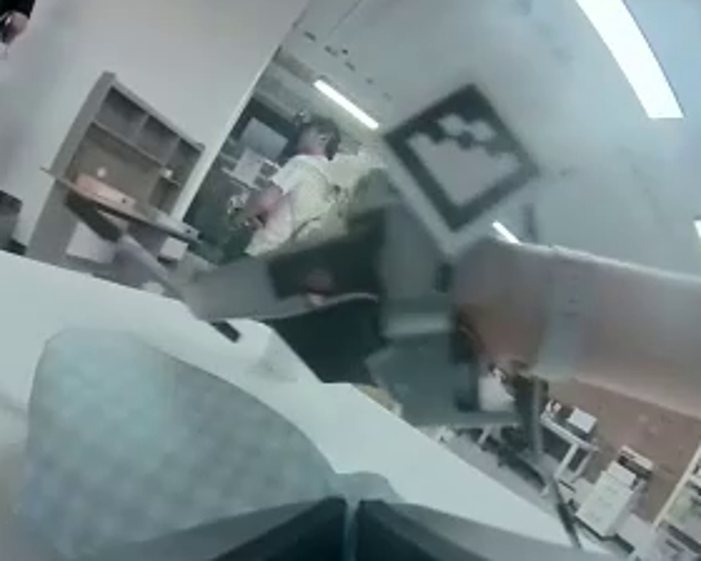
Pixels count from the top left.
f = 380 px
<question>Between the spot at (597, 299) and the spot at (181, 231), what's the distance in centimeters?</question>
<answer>246.6</answer>
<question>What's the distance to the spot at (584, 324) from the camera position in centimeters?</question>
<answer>16.8</answer>
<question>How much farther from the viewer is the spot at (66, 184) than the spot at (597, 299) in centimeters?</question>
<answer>148.0</answer>
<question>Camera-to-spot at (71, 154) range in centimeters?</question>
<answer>166.7</answer>
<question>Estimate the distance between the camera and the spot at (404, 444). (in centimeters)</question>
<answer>46.6</answer>
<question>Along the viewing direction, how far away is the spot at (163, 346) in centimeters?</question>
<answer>35.1</answer>
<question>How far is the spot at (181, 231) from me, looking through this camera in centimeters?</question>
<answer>229.9</answer>
